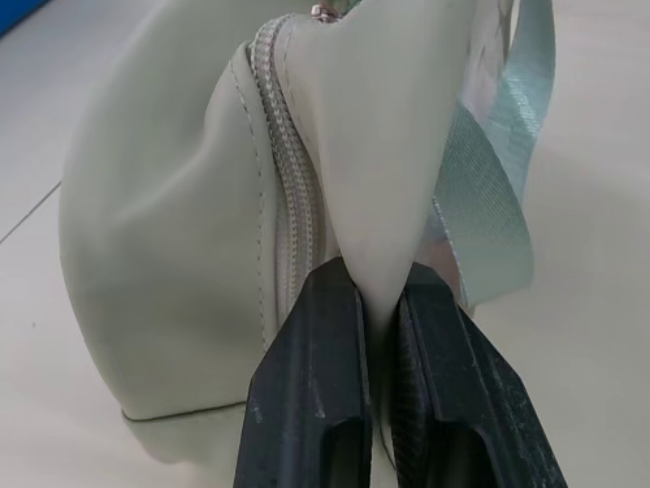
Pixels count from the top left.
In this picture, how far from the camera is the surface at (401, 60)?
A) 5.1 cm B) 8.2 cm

B

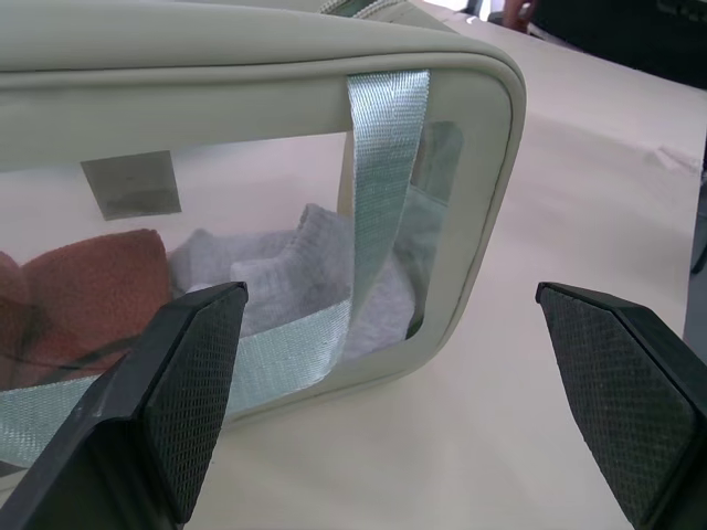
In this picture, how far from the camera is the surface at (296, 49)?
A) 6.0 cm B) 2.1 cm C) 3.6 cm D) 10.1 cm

D

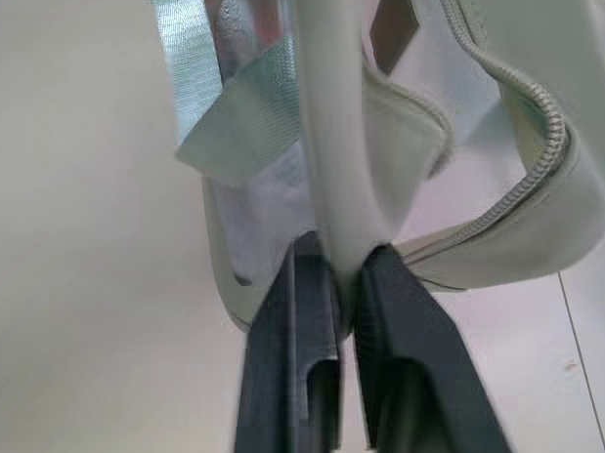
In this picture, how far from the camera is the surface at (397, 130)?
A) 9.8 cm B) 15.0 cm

A

